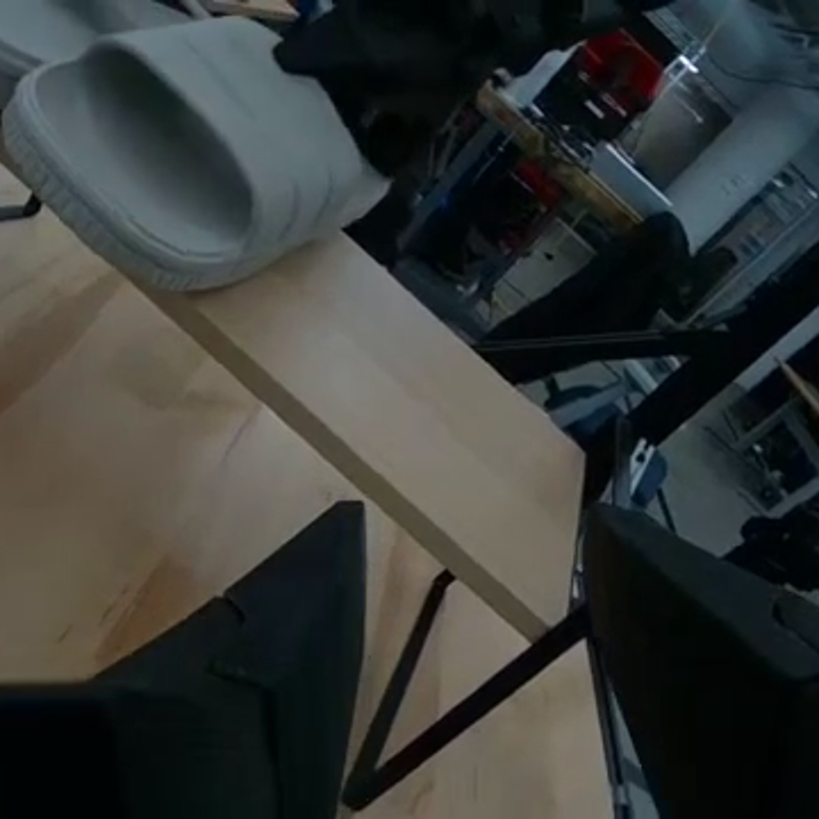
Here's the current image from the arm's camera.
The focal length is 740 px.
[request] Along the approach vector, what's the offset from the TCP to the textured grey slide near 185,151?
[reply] 18.7 cm
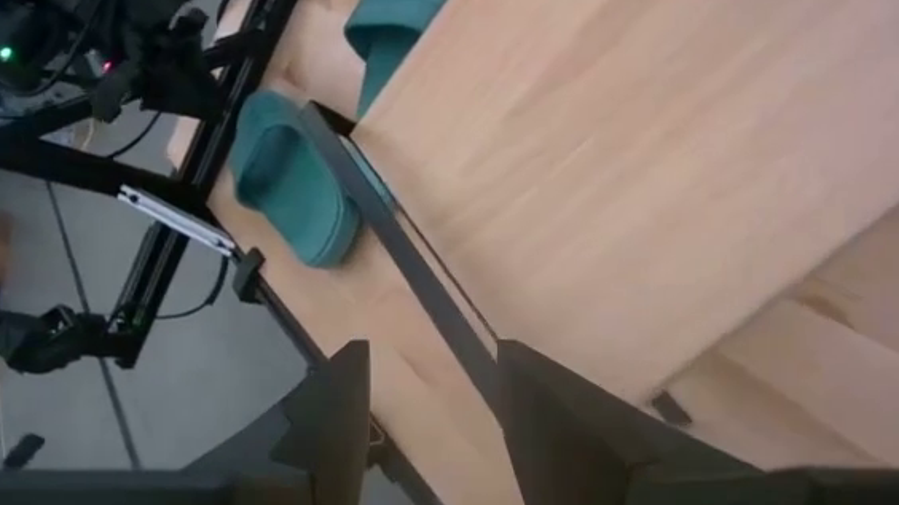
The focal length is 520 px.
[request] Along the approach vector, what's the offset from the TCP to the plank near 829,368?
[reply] 12.1 cm
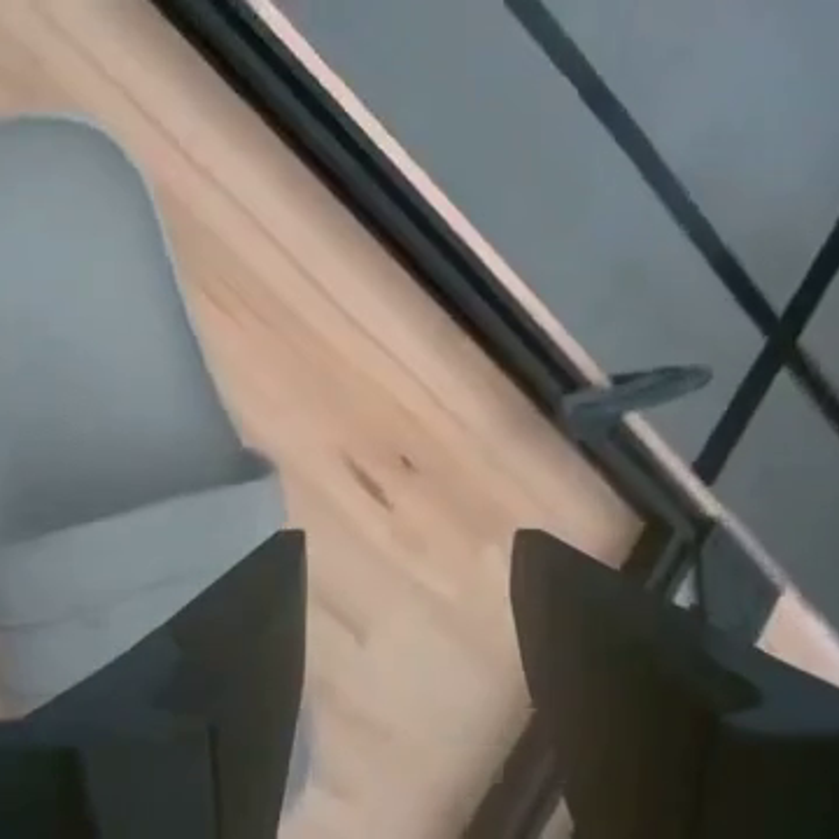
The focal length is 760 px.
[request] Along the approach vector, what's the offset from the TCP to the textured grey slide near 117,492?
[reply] 12.4 cm
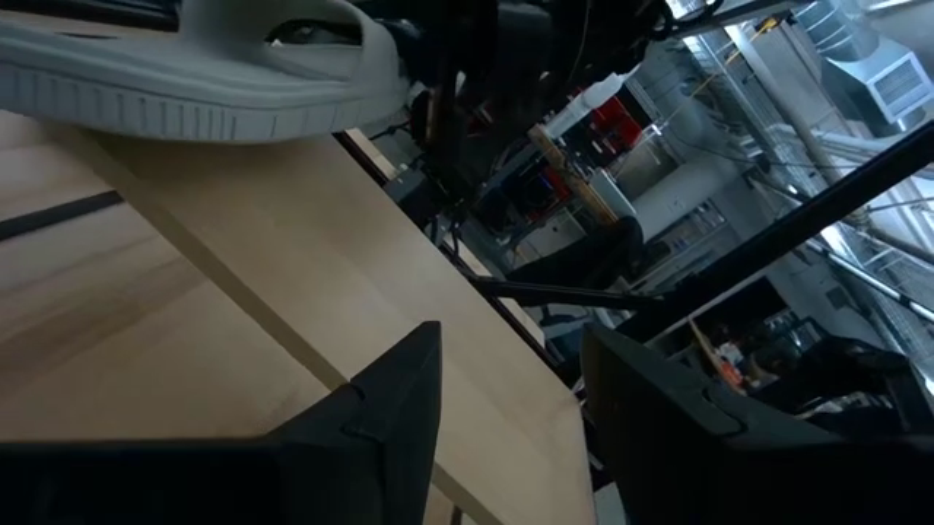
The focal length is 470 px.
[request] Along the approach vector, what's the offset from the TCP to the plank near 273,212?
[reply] 15.0 cm
